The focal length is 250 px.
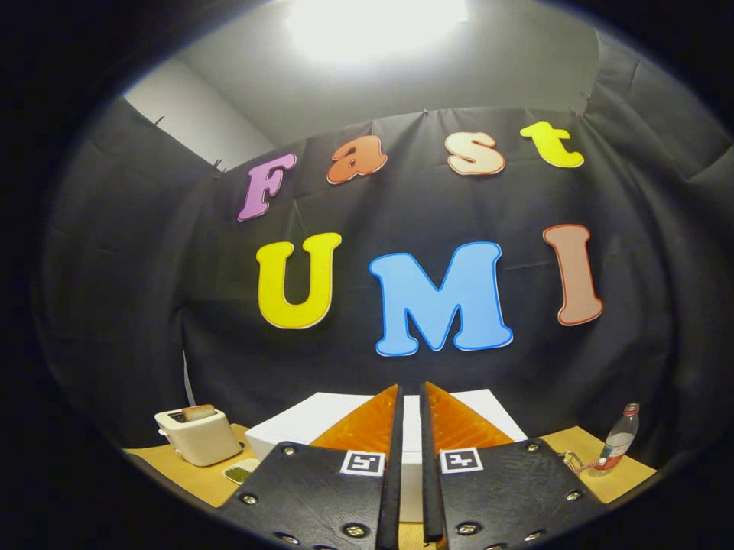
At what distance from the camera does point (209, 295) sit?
0.780m

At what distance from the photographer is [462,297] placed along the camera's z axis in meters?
0.539

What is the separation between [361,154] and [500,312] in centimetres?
72.4

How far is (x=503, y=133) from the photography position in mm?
644

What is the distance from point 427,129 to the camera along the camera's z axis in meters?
0.742

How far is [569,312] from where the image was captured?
0.446 metres

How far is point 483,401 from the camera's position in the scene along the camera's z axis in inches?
15.26

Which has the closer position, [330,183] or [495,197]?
[495,197]

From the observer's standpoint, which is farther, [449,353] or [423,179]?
[423,179]

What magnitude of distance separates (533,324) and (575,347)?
0.146 m

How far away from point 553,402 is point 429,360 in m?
0.361

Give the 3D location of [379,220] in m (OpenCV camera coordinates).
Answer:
(0.031, -0.172, 0.672)

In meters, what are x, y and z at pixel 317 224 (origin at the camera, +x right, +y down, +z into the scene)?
(-0.153, -0.173, 0.740)

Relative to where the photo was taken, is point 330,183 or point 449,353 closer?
point 449,353

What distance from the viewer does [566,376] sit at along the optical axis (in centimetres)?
41.6

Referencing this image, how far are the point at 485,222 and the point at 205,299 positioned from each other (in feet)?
3.135

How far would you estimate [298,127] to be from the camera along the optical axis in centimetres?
186.2
